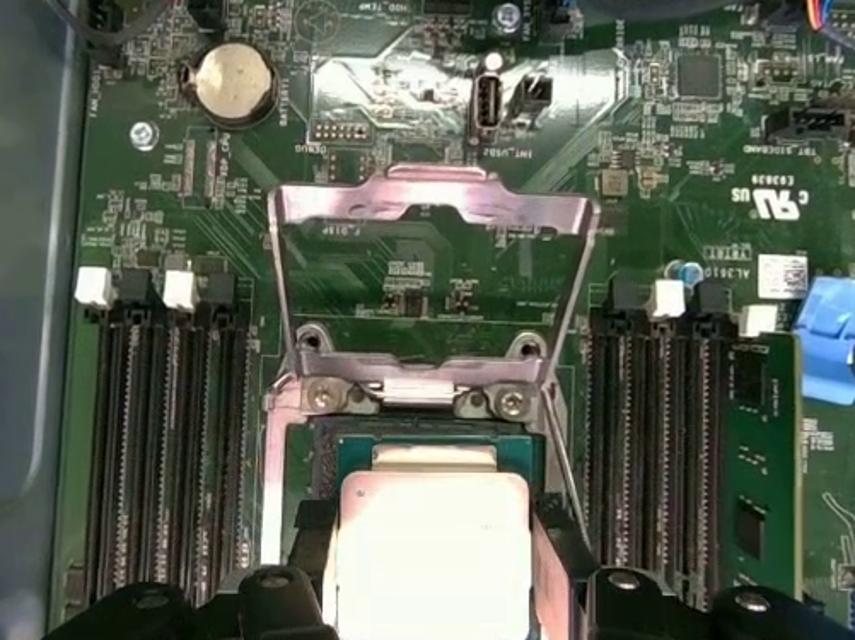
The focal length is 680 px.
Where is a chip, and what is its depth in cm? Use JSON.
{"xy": [698, 70], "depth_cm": 17.9}
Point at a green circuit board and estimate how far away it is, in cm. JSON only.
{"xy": [649, 125], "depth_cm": 17.8}
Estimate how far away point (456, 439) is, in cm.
15.6
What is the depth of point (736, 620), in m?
0.098
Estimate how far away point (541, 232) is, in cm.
17.6
